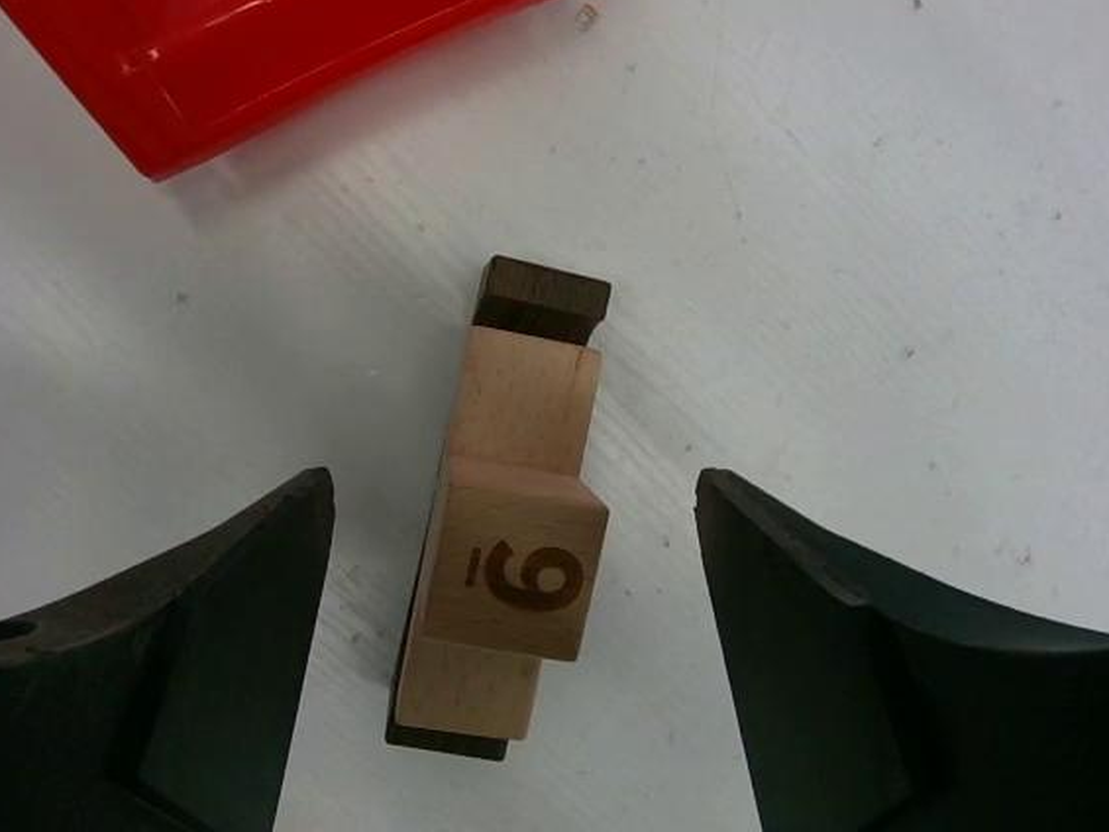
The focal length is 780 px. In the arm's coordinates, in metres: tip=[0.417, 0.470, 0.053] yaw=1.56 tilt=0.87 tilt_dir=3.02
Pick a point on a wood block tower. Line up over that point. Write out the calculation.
Wood block tower: pixel (513, 568)
Spot straight below the gripper: (518, 463)
Gap right in the image ≈ -0.003 m
Gap up in the image ≈ -0.017 m
Image right, in the arm's axes = (cos(yaw), sin(yaw)) = (cos(1.56), sin(1.56)) = (0.011, 1.000)
Image up, in the arm's axes = (-sin(yaw), cos(yaw)) = (-1.000, 0.011)
Move = gap right × image right + gap up × image up = -0.003 × (0.011, 1.000) + (-0.017) × (-1.000, 0.011) = (0.017, -0.003) m
Target = tip + move = (0.417, 0.470) + (0.017, -0.003) = (0.434, 0.467) m
Distance to move = √(0.017² + (-0.003)²) = 0.017 m
Lined up already (within 0.02 m)? 0.017 < 0.02, so yes
